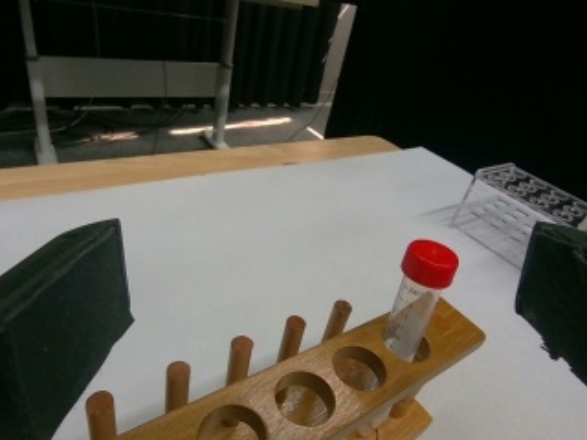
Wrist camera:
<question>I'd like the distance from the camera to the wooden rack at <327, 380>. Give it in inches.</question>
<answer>Roughly 6.2 in from the viewpoint.</answer>
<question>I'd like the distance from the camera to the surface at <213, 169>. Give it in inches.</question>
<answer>Roughly 19.8 in from the viewpoint.</answer>
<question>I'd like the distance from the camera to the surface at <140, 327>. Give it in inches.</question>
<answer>Roughly 10.3 in from the viewpoint.</answer>
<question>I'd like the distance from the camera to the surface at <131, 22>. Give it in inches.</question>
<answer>Roughly 72.0 in from the viewpoint.</answer>
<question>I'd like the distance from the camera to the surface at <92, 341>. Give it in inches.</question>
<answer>Roughly 2.7 in from the viewpoint.</answer>
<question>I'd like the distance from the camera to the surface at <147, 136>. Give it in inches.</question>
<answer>Roughly 74.7 in from the viewpoint.</answer>
